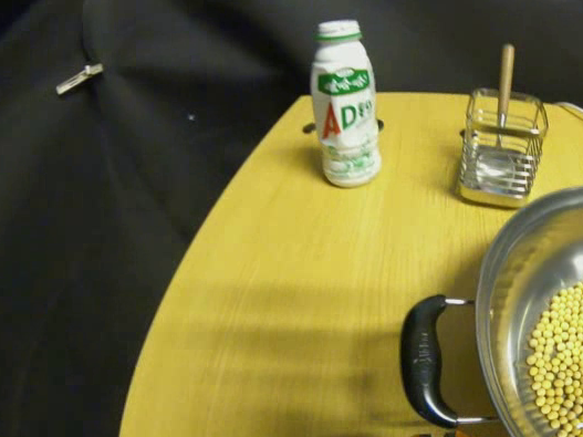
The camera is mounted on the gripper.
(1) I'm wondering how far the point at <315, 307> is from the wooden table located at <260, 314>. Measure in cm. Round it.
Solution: 5 cm
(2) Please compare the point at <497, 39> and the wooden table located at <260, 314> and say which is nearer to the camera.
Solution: the wooden table located at <260, 314>
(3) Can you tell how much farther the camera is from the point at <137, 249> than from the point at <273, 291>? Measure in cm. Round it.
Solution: 44 cm
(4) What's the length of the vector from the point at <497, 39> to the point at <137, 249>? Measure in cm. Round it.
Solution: 85 cm
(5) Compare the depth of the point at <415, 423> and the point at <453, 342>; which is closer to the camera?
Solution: the point at <415, 423>
